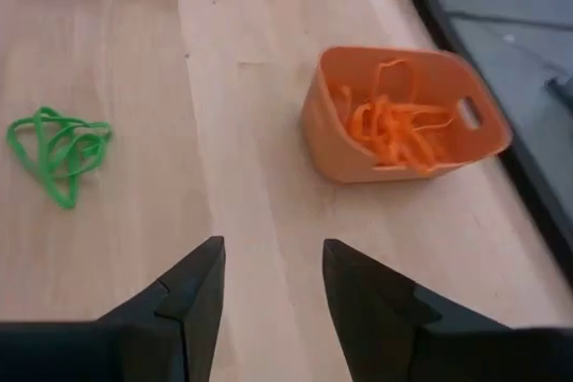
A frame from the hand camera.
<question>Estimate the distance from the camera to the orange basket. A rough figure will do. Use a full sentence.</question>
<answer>The orange basket lies at roughly 29 centimetres from the camera.</answer>
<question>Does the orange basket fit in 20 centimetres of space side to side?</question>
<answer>yes</answer>
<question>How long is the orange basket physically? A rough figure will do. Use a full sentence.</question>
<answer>End to end, the orange basket spans about 16 centimetres.</answer>
